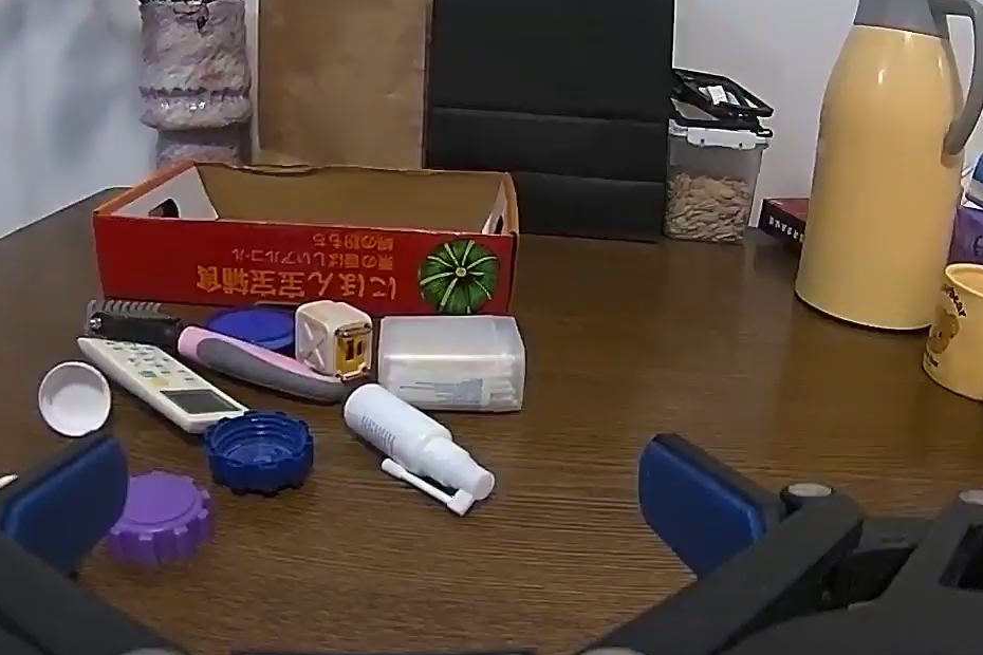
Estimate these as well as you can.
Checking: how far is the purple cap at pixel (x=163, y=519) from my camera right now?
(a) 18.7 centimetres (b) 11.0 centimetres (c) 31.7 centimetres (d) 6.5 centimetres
c

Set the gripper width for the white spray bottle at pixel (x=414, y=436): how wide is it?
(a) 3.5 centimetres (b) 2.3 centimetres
a

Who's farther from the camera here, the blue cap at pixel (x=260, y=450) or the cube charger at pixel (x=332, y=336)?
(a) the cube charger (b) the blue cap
a

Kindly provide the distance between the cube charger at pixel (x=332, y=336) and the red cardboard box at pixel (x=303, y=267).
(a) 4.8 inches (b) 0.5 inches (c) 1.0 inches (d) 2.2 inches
a

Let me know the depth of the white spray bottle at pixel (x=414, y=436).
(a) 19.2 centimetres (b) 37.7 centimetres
b

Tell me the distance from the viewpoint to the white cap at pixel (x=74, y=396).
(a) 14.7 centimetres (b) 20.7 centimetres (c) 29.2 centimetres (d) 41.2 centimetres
d

